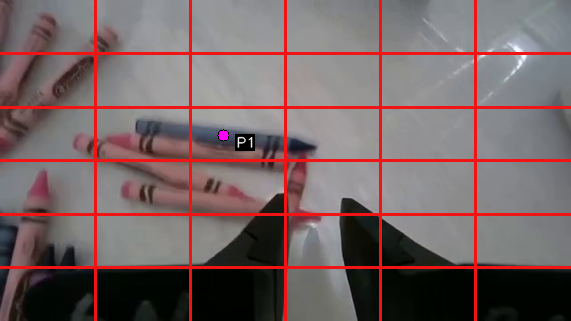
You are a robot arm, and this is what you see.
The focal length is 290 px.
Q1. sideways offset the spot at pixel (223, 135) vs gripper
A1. Left by 1.8 inches.

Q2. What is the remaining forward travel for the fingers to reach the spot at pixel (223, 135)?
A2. 2.5 inches.

